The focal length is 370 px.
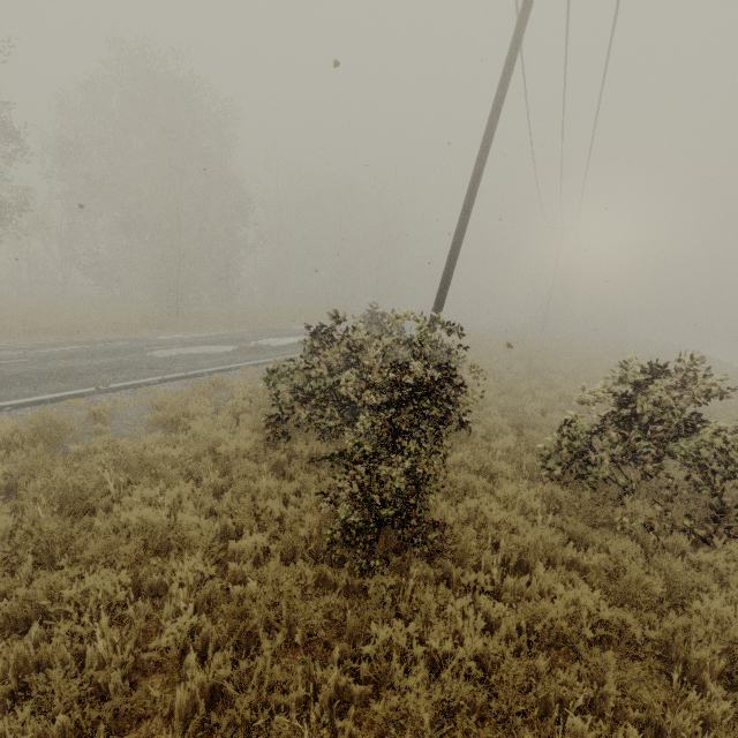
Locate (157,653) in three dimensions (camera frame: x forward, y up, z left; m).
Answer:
(3.62, -2.79, 2.07)

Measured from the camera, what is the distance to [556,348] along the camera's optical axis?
26.0 meters

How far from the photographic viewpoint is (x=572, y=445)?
670 centimetres

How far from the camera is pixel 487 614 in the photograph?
13.8ft

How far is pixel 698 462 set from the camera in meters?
5.74

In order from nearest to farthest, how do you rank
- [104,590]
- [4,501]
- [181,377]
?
1. [104,590]
2. [4,501]
3. [181,377]

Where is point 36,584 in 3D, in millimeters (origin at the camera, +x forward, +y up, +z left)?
(3646, -2125, 3288)

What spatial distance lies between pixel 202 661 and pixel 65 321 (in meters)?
19.4

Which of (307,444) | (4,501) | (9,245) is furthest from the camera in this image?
(9,245)

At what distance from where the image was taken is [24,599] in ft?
12.9

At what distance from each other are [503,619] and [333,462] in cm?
261

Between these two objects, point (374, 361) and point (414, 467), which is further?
point (414, 467)

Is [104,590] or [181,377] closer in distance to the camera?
[104,590]

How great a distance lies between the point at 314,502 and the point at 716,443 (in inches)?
234

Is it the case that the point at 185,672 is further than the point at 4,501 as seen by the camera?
No

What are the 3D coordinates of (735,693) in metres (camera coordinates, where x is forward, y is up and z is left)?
(3.53, -3.10, -3.50)

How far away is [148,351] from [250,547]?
1187 centimetres

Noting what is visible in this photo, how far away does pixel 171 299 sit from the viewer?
23719mm

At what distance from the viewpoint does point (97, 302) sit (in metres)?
27.4

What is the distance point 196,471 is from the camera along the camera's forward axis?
651 centimetres

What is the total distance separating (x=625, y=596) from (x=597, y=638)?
0.78 m

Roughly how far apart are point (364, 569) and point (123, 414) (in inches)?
291

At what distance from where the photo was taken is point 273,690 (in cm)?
339
